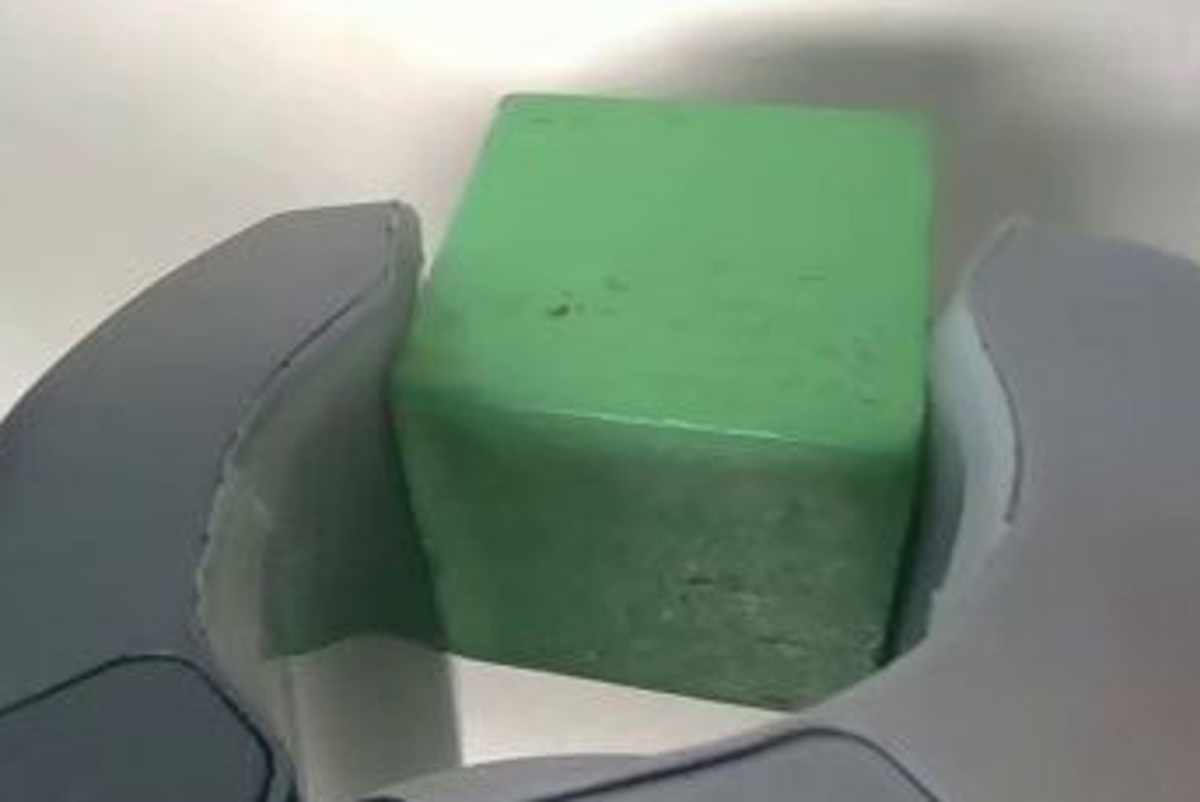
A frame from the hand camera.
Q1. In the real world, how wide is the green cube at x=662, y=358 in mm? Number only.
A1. 38

